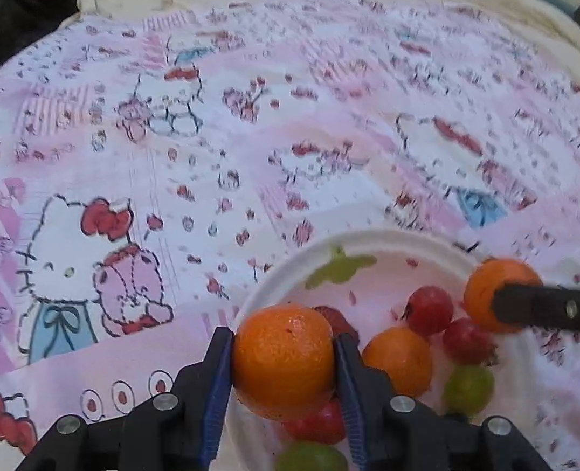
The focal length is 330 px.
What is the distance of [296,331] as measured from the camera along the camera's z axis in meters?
0.10

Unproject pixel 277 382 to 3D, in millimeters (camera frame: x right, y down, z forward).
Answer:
(-4, 45, 95)

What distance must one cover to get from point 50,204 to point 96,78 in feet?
0.67

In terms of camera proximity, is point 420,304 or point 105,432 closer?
point 105,432

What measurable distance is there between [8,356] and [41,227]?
10.2 cm

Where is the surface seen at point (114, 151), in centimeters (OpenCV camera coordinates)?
(-15.0, -7.5, 25.0)

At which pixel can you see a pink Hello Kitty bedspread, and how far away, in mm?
[119,181], 232 mm

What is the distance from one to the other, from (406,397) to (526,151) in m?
0.36

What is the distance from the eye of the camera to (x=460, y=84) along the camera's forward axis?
368 millimetres

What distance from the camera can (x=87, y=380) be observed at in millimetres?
145

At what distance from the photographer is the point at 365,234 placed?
214 mm

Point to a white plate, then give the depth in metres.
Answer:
(394, 245), 0.217 metres

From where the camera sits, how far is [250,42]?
0.39 meters

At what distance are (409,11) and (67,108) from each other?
70.4 centimetres

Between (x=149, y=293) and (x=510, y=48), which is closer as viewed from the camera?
(x=149, y=293)

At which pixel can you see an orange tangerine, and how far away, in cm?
(284,360), 9.7 cm

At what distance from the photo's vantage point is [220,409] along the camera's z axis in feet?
0.27

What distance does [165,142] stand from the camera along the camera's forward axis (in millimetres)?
264

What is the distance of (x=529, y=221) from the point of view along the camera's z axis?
0.785ft

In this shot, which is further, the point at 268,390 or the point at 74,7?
the point at 74,7
